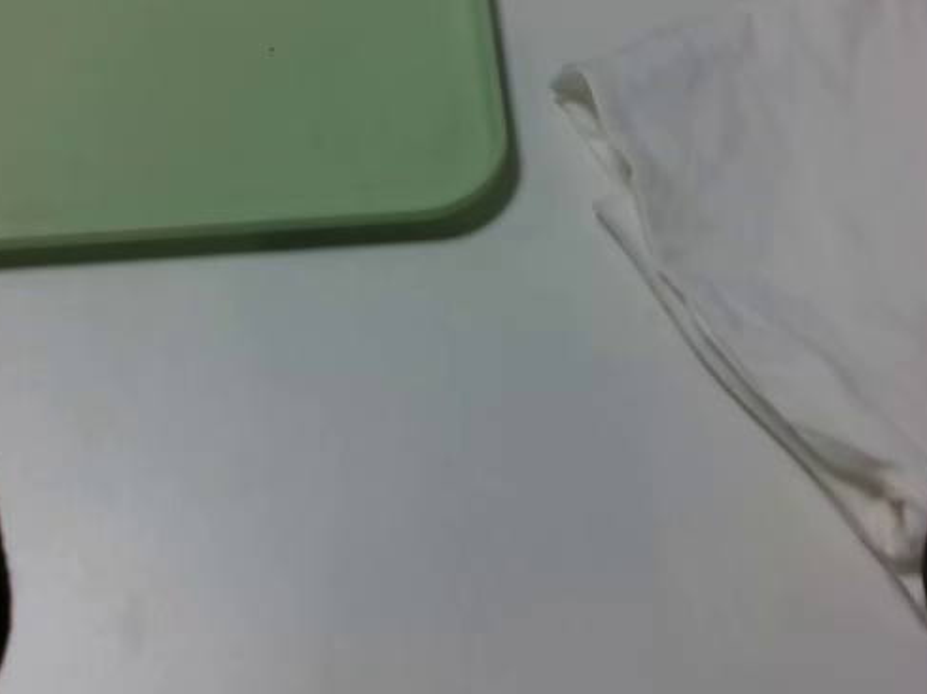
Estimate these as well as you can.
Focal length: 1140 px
**In which direction and by how much should the end effector translate sideways to align with the tray at (167, 14)?**
10.2 cm left

**how far till the fingertips are even with the tray at (167, 14)**
About 35.4 cm

